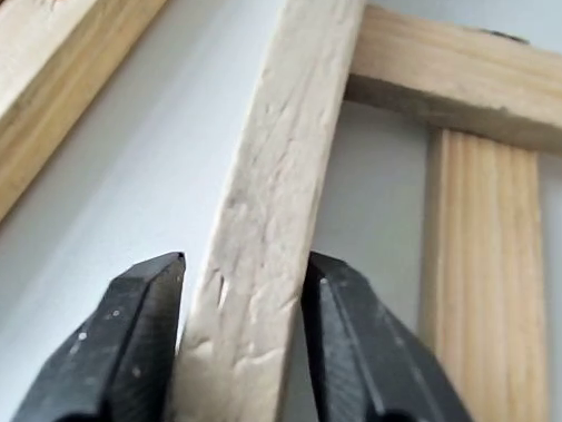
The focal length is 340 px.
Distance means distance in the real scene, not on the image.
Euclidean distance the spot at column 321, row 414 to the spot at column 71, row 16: 5.3 in.
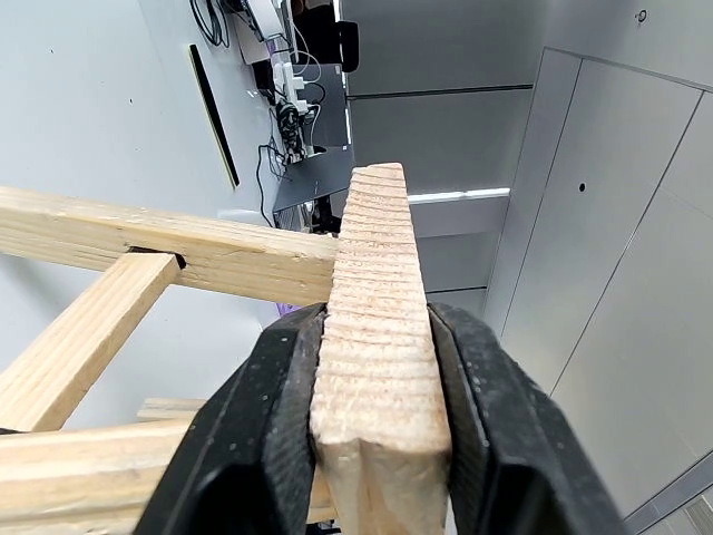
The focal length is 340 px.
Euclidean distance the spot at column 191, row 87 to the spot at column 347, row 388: 22.8 in.
